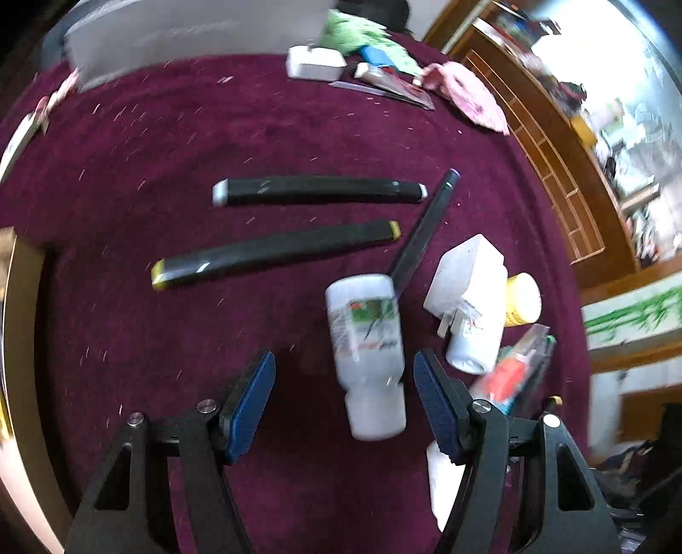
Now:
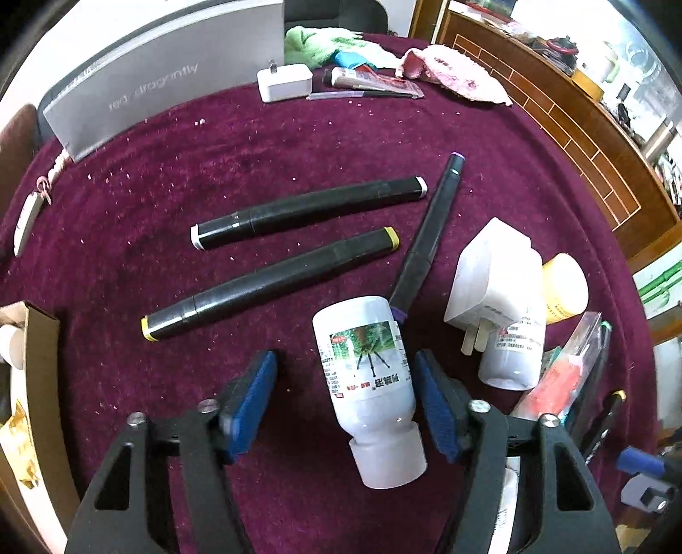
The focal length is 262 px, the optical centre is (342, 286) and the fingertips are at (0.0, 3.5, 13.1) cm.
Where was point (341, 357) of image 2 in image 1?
[355, 321]
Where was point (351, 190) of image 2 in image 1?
[366, 182]
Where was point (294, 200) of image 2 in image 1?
[317, 180]
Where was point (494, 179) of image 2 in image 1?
[479, 198]
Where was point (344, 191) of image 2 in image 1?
[360, 182]
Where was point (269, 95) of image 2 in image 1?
[298, 72]
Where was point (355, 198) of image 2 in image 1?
[370, 191]
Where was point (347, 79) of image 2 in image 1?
[371, 76]
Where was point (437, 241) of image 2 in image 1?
[428, 242]
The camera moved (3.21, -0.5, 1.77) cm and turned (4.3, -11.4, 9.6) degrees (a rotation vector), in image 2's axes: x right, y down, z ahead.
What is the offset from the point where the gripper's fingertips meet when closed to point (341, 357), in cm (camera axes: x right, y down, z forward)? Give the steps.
In image 1: (355, 321)
Lens distortion: small
With the camera's turn undone = (355, 321) rotated by (-4.3, 11.4, -9.6) degrees = (417, 335)
Shift in x = 417 - 341 = 76 px
Pixels from centre = 417 - 342 = 75 px
Depth = (focal length · move right - pixels from centre · move ahead) / shift = (262 · 3.21 - 75 · 1.77) / 76 = (841.02 - 132.75) / 76 = 708.27 / 76 = 9.3 cm
Right of the camera = (x - centre x) · depth / focal length = (341 - 342) · 9.3 / 262 = 0.0 cm
Down from the camera = (y - centre y) · depth / focal length = (357 - 286) · 9.3 / 262 = 2.5 cm
Offset = (right, down, depth) - fingertips = (0.0, 2.5, 9.3) - (0.0, 3.5, 13.1) = (0.0, -1.0, -3.8) cm
Would closing now pinch that exact spot? no
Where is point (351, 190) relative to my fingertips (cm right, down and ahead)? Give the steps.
In image 1: (366, 182)
Lens distortion: small
With the camera's turn undone = (366, 182) rotated by (-4.3, 11.4, -9.6) degrees = (402, 194)
Shift in x = 402 - 351 = 51 px
Pixels from centre = 402 - 342 = 60 px
Depth = (focal length · move right - pixels from centre · move ahead) / shift = (262 · 3.21 - 60 · 1.77) / 51 = (841.02 - 106.2) / 51 = 734.82 / 51 = 14.4 cm
Right of the camera ≈ 0.5 cm
Down from the camera ≈ -5.6 cm
Offset = (right, down, depth) - fingertips = (0.5, -5.6, 14.4) - (0.0, 3.5, 13.1) = (0.5, -9.1, 1.3) cm
Would closing now pinch that exact spot? no
